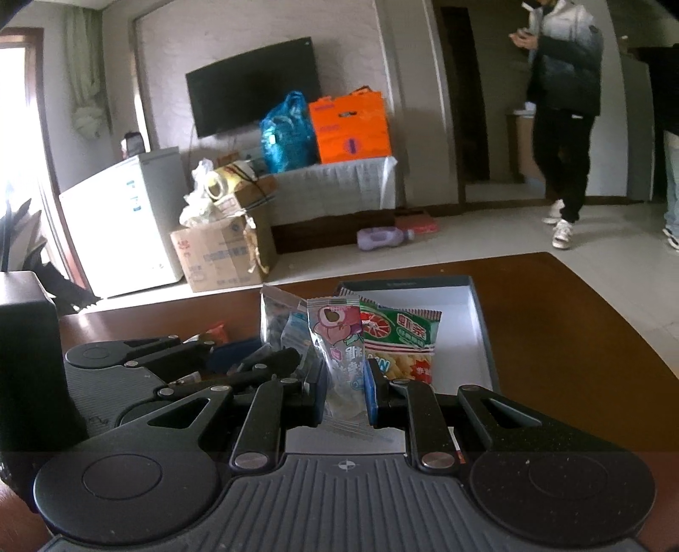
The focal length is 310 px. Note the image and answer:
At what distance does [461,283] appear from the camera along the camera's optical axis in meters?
0.388

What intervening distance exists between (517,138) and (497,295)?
3.602 meters

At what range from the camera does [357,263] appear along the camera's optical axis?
1.738m

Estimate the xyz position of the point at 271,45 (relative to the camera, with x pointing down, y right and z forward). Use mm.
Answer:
(-1688, -521, 1686)

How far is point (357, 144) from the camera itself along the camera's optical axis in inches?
67.82

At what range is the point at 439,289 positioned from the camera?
39.8 centimetres

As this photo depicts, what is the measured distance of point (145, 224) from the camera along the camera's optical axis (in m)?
1.718

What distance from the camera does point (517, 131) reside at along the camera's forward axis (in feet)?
9.722

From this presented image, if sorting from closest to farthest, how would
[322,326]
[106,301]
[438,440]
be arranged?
[438,440] < [322,326] < [106,301]

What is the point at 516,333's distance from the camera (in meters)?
0.335

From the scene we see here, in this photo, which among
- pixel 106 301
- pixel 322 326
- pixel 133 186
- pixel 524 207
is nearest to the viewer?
pixel 322 326

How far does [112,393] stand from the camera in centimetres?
12.0

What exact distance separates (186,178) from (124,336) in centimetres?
213.9

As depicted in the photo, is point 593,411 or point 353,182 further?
point 353,182

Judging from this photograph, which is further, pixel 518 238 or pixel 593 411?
pixel 518 238

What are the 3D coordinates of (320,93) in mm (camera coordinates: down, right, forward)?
(-1328, -173, 1881)

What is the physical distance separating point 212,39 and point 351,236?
1923mm

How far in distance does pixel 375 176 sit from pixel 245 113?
3.555 ft

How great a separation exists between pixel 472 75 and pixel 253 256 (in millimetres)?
3334

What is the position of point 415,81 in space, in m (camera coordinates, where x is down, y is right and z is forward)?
(-1.458, 0.497, 1.862)

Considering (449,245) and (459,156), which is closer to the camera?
(449,245)

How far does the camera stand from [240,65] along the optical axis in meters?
1.751

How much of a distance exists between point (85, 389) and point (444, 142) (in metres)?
2.402
